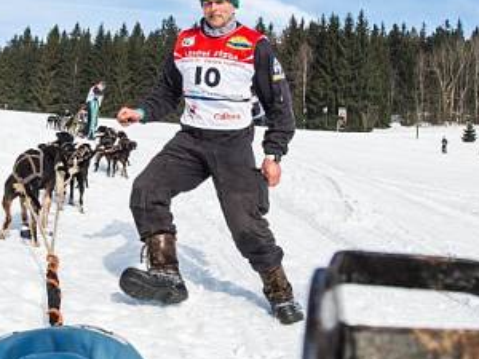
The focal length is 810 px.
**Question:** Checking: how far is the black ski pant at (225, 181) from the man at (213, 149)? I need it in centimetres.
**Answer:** Roughly 16.9 centimetres.

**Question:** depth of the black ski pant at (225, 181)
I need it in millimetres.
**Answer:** Close to 3780 millimetres.

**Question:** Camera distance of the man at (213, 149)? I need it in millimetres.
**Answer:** It's roughly 3846 millimetres from the lens.

